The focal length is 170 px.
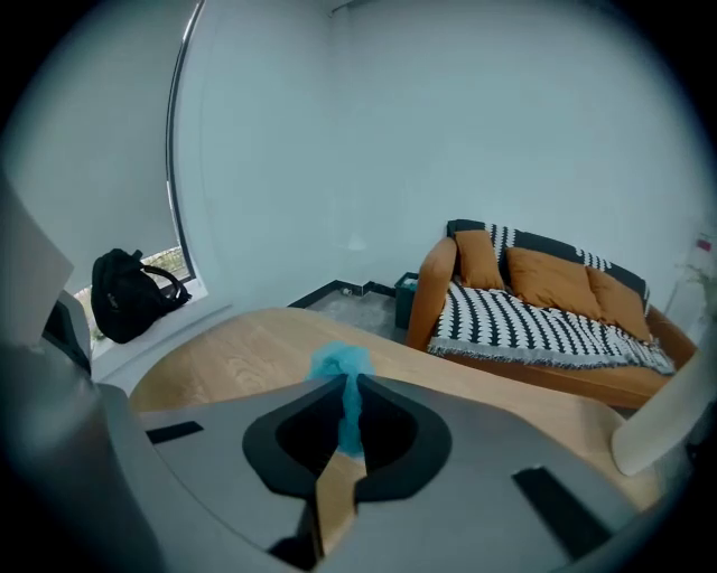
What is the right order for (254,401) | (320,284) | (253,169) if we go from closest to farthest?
(254,401) < (253,169) < (320,284)

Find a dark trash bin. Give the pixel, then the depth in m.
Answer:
(404, 297), 0.896 m

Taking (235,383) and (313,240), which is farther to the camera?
(313,240)

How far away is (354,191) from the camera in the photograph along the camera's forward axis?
44.23 inches

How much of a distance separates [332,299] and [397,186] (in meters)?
0.959

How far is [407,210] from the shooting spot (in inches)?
39.87

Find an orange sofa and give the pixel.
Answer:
(539, 301)

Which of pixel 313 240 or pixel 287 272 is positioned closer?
pixel 287 272

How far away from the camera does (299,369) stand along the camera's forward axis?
25.8 centimetres

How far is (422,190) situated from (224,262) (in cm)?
117.1

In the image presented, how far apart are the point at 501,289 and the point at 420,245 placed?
1.924ft

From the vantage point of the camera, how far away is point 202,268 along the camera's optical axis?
605 millimetres

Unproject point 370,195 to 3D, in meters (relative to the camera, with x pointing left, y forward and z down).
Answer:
(-0.102, 1.084, -0.672)

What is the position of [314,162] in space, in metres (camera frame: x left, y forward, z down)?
(0.266, 0.916, -0.828)

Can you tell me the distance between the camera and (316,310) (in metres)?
1.233

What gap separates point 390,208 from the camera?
3.475ft

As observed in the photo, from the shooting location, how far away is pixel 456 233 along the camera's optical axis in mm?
831

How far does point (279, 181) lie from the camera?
2.577ft

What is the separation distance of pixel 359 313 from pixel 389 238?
1.891ft

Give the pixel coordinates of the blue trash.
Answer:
(343, 364)
